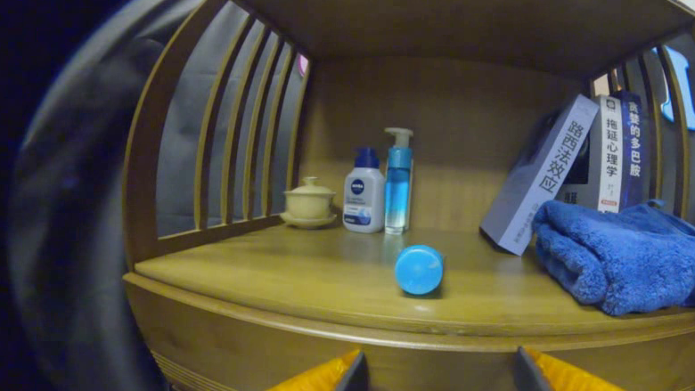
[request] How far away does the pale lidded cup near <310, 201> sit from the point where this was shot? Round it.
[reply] 17 inches.
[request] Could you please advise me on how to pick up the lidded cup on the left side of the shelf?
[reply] Gently, keeping it upright
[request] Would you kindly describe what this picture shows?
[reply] A wooden shelf holds a lidded cup, two bottles, a small blue cylindrical object, some books and a blue towel, with orange gripper tips at the bottom edge.
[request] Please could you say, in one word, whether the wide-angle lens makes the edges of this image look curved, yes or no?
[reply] Yes
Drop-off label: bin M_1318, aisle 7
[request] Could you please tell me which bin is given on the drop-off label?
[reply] The label gives bin M_1318.
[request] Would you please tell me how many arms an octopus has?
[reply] An octopus has eight arms.
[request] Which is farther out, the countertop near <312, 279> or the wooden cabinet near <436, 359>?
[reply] The countertop.
